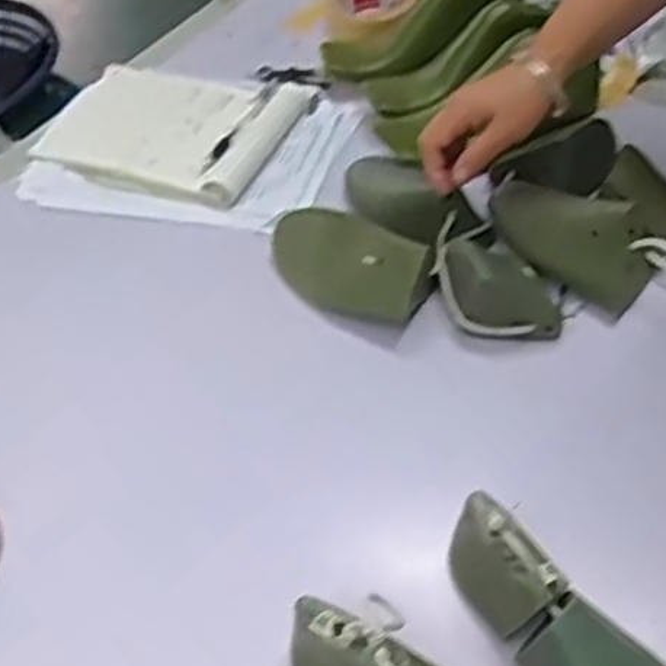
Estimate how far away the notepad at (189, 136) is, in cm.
103.3
